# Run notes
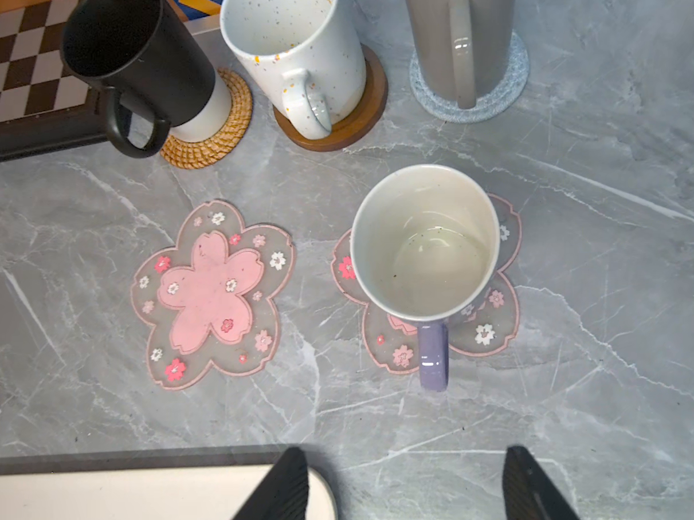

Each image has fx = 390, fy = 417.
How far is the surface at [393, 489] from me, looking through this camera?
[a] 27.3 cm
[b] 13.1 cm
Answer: [a]
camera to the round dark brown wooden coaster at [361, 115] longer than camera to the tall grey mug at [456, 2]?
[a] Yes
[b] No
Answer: [a]
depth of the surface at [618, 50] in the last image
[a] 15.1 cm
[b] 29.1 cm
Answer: [b]
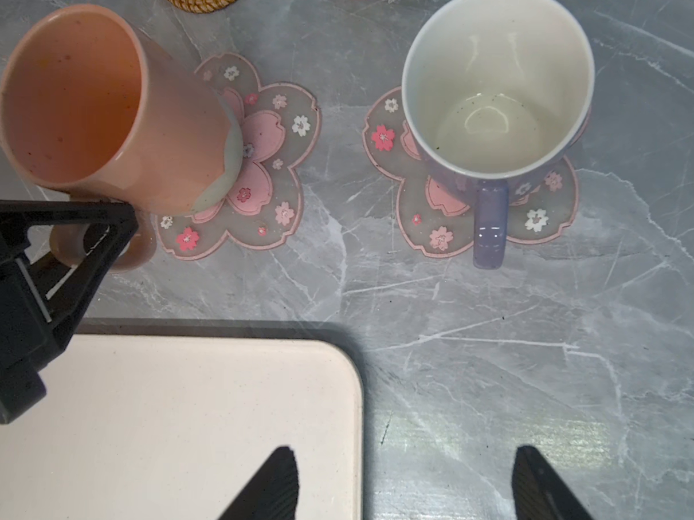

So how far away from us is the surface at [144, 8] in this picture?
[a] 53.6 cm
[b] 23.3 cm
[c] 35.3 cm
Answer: [c]
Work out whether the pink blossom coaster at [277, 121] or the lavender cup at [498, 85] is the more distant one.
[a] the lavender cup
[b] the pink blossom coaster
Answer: [b]
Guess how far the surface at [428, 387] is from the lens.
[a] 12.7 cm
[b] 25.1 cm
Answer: [b]
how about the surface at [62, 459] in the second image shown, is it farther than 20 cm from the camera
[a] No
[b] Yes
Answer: [b]
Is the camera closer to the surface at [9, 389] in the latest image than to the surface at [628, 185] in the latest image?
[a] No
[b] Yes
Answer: [b]
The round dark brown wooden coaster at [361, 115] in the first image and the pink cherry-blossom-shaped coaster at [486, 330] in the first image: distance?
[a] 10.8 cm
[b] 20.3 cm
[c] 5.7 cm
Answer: [b]
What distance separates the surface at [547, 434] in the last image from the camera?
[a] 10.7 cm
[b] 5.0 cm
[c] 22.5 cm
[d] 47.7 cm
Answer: [c]
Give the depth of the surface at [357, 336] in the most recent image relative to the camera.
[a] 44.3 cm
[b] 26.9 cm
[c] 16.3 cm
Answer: [b]
